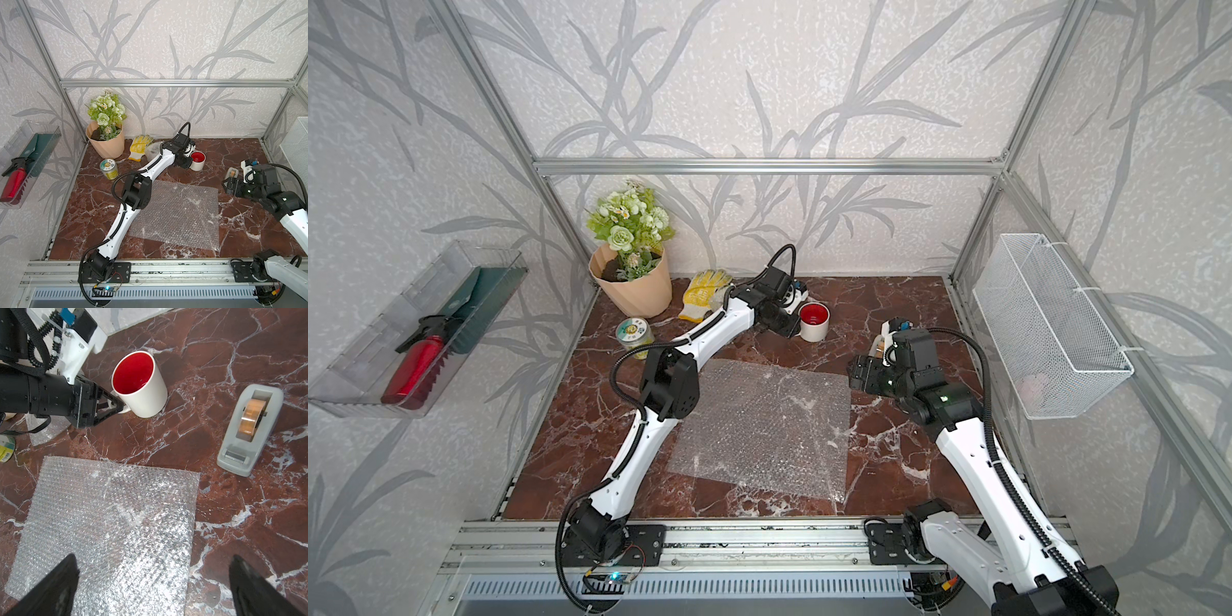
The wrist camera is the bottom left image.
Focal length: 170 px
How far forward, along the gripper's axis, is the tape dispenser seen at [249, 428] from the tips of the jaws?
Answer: 168 mm
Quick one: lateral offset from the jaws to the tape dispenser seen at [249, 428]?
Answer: 131 mm right
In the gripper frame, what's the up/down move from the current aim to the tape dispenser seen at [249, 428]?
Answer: 23 mm up
